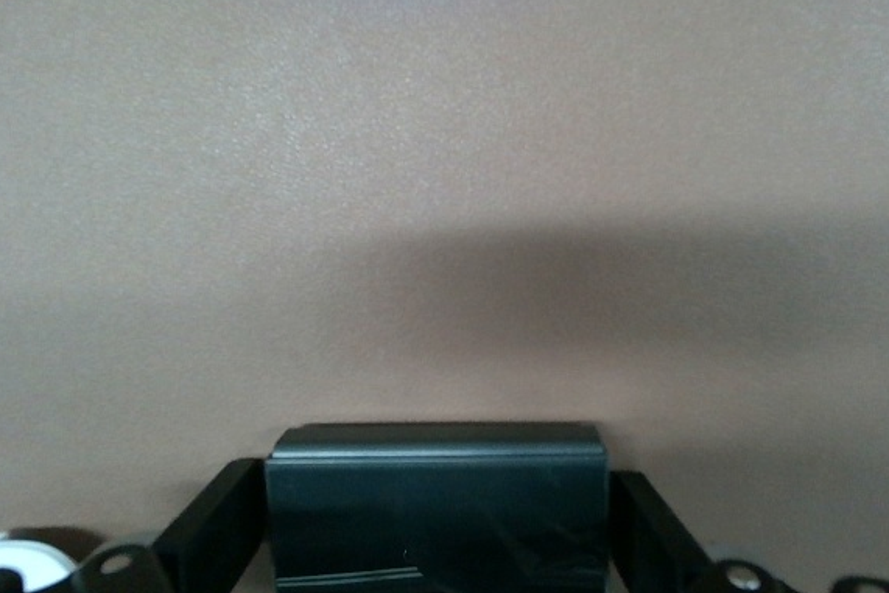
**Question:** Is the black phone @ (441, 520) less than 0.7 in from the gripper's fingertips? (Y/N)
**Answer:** N.

